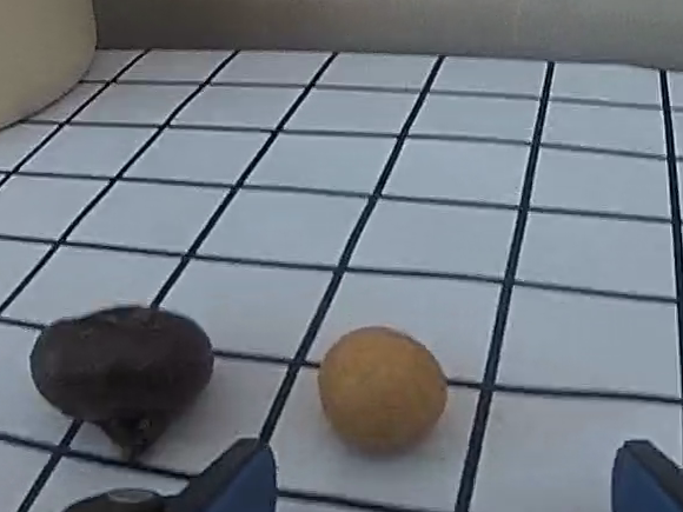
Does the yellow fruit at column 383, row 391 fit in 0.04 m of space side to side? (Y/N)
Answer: Y
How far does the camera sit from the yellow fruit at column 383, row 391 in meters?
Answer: 0.177 m
